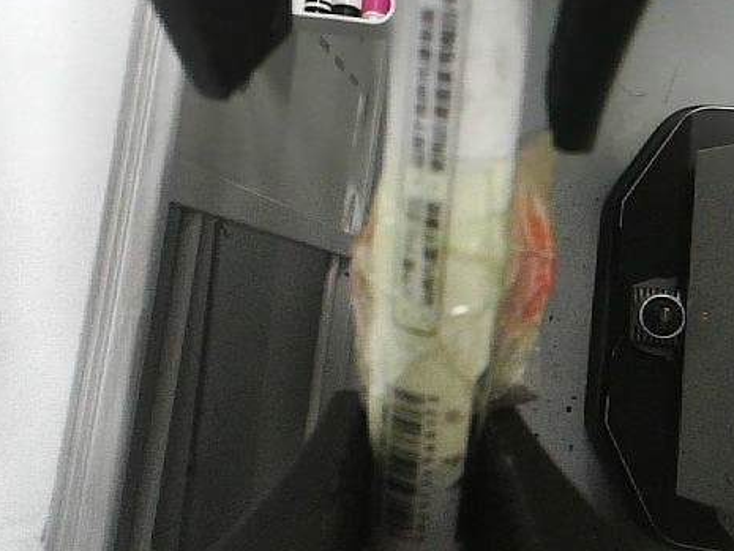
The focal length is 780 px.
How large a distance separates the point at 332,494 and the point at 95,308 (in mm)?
195

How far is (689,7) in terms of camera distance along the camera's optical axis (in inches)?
40.31

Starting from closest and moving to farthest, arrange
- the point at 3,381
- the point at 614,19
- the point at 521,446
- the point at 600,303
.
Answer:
the point at 614,19 < the point at 521,446 < the point at 3,381 < the point at 600,303

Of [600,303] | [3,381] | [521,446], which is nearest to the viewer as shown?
[521,446]

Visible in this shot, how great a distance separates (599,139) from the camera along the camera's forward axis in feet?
3.418

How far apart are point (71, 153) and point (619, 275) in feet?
2.506

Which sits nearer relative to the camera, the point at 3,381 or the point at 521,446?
the point at 521,446

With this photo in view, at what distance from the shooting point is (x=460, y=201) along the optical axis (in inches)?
3.29

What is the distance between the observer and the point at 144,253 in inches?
10.48

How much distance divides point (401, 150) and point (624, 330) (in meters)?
0.874

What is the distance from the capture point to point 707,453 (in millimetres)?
764

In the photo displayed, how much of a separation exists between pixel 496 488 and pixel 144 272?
20.0 centimetres

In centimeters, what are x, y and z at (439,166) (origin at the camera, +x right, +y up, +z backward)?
(0.8, 1.2, -8.2)

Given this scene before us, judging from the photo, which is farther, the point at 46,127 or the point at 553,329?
the point at 553,329

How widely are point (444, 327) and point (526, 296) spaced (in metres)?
0.018

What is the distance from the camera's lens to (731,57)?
1009 mm

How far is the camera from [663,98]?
1.026 m

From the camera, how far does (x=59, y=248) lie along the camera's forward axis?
0.835 ft

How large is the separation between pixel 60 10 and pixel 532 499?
0.226 metres

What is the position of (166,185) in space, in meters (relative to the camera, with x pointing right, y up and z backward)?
(-0.069, 0.031, -0.272)

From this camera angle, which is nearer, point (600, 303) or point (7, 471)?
point (7, 471)

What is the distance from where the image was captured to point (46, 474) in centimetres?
25.8

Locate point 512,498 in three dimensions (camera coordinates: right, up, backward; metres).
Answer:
(0.016, -0.024, -0.085)
